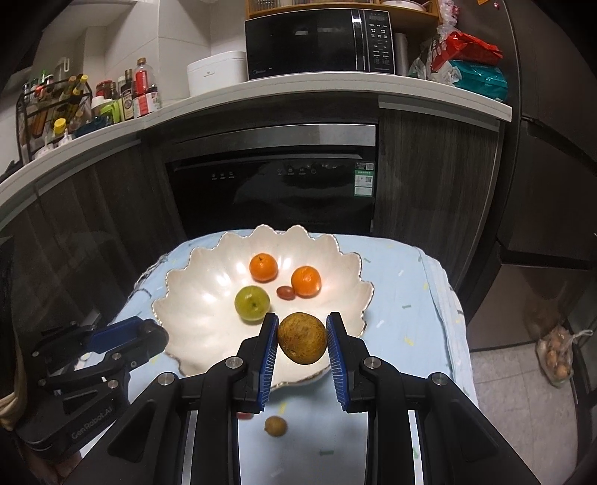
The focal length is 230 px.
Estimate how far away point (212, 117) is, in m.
0.457
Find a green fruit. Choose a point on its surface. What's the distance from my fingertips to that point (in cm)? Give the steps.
Where the fingertips would meet: pixel (303, 320), depth ≈ 12.9 cm
Green fruit: pixel (252, 302), depth ≈ 28.4 cm
Ahead = object depth - fingertip depth = 28.4 - 12.9 = 15.5 cm
Right of the fingertips ≈ -6.5 cm
Down from the fingertips ≈ 2.1 cm
Total distance = √(ahead² + right² + down²) = √(15.5² + (-6.5)² + 2.1²) = 16.9 cm
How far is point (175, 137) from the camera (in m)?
0.500
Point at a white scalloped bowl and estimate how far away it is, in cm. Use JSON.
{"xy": [204, 325], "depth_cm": 29.5}
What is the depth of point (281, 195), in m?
0.568
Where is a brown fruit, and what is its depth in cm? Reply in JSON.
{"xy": [301, 334], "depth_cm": 10.4}
